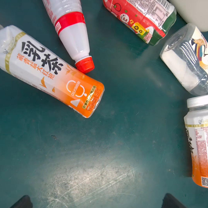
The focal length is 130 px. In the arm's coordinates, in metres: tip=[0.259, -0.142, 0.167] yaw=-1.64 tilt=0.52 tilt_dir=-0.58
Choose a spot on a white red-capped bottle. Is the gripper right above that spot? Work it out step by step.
White red-capped bottle: at (71, 30)
Spot straight below the gripper: (72, 150)
Offset right in the picture ≈ -0.005 m
Offset up in the picture ≈ 0.176 m
Picture right, in the arm's axes = (cos(yaw), sin(yaw)) = (cos(-1.64), sin(-1.64)) = (-0.069, -0.998)
Picture up, in the arm's axes = (-sin(yaw), cos(yaw)) = (0.998, -0.069)
Move = offset right * picture right + offset up * picture up = -0.005 * (-0.069, -0.998) + 0.176 * (0.998, -0.069) = (0.176, -0.007) m
New position = tip + move = (0.259, -0.142) + (0.176, -0.007) = (0.435, -0.149) m
Distance to move = sqrt(0.176^2 + (-0.007)^2) = 0.176 m
Lined up (within 0.02 m)? 0.176 >= 0.02, so no
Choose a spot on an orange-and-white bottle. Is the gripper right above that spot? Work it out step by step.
Orange-and-white bottle: at (41, 69)
Spot straight below the gripper: (72, 150)
Offset right in the picture ≈ -0.047 m
Offset up in the picture ≈ 0.117 m
Picture right, in the arm's axes = (cos(yaw), sin(yaw)) = (cos(-1.64), sin(-1.64)) = (-0.069, -0.998)
Picture up, in the arm's axes = (-sin(yaw), cos(yaw)) = (0.998, -0.069)
Move = offset right * picture right + offset up * picture up = -0.047 * (-0.069, -0.998) + 0.117 * (0.998, -0.069) = (0.120, 0.039) m
New position = tip + move = (0.259, -0.142) + (0.120, 0.039) = (0.379, -0.103) m
Distance to move = sqrt(0.120^2 + 0.039^2) = 0.126 m
Lined up (within 0.02 m)? 0.126 >= 0.02, so no
